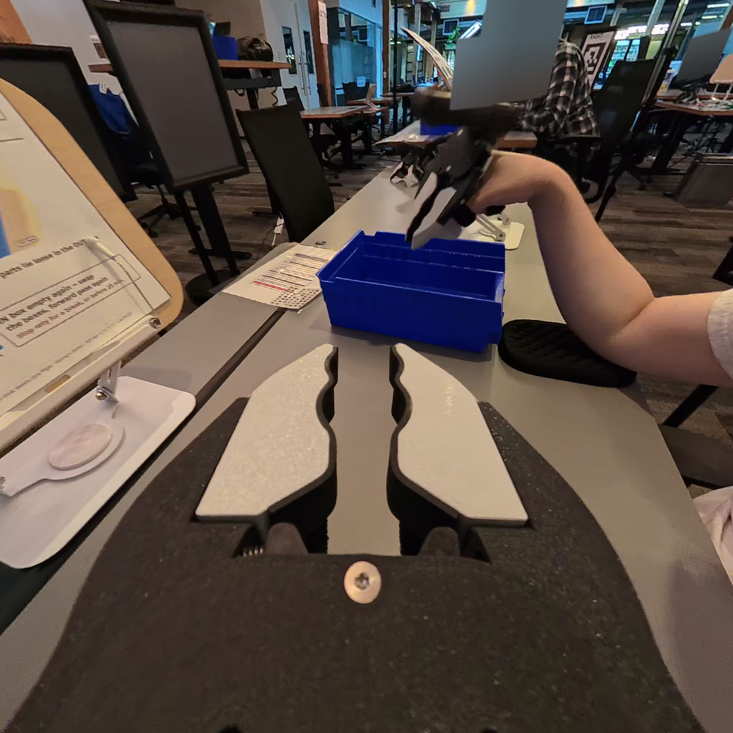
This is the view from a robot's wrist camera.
Q1. Tell me which of point (281, 264) and point (18, 695) is more distant from the lens.
A1. point (281, 264)

Q2. depth of point (221, 444)
A2. approx. 7.8 cm

Q3. between point (21, 425) and point (703, 181) which is further from camera
A3. point (703, 181)

